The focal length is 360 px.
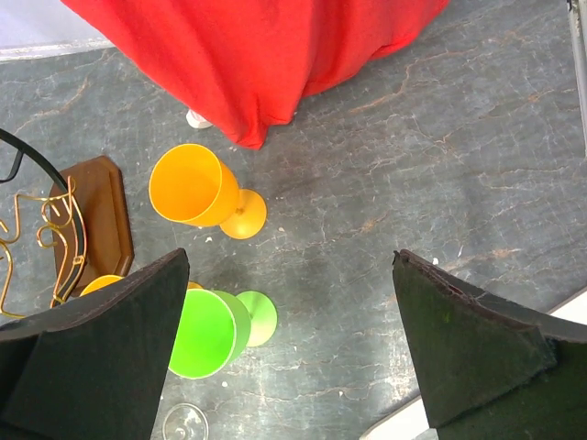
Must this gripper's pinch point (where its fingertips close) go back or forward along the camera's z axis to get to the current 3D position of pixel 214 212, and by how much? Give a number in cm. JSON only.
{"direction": "forward", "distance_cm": 22.1}

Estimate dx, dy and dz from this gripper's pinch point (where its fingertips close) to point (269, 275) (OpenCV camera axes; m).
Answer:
(-0.032, 0.059, 0.351)

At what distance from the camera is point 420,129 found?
0.489m

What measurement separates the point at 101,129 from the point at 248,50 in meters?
0.362

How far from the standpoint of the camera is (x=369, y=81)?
518 millimetres

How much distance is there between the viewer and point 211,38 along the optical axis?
353mm

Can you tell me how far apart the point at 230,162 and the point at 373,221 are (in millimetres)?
231

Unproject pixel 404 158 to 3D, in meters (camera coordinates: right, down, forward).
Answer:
(0.152, -0.086, 0.487)

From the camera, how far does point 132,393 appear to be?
0.098 metres

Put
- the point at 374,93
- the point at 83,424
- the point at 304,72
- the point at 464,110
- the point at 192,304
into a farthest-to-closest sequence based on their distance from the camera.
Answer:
the point at 374,93 → the point at 464,110 → the point at 304,72 → the point at 192,304 → the point at 83,424

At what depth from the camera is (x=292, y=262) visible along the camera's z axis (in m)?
0.496

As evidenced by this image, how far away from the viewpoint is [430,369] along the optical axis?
0.361 feet

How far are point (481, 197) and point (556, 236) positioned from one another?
0.096 metres

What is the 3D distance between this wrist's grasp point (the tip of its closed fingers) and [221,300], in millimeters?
208

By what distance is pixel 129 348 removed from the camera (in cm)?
9.7

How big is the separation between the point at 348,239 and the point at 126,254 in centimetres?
33.5

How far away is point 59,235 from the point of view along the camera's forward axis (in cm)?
58.0

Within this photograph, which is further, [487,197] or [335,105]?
[335,105]

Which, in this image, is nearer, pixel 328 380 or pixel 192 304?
pixel 192 304

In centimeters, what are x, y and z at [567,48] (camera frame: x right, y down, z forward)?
(36.0, -22.8, 46.6)

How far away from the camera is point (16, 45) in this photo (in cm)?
66.8

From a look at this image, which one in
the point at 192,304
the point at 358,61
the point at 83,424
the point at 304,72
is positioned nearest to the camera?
the point at 83,424

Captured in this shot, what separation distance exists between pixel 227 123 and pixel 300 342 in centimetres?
30.0

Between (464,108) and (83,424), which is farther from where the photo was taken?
(464,108)

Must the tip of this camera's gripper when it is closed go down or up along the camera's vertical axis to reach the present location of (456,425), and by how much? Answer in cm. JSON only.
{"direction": "down", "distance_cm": 3.8}

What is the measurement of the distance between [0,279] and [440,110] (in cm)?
75.2

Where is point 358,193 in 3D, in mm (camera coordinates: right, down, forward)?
(89, -38, 493)
